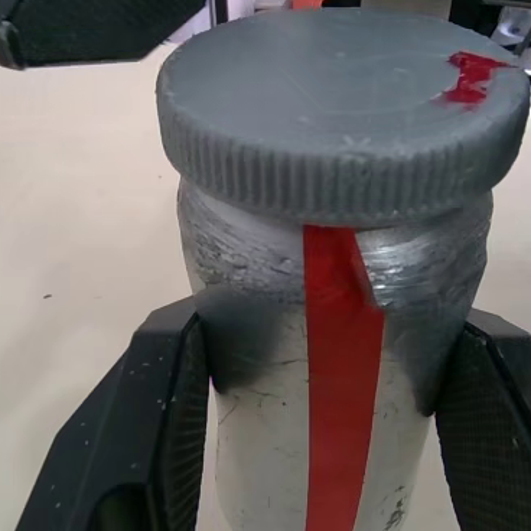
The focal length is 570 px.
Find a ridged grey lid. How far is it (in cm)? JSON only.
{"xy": [318, 117], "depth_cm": 6.2}
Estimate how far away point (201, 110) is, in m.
0.06
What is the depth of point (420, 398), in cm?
8.2
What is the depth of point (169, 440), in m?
0.06
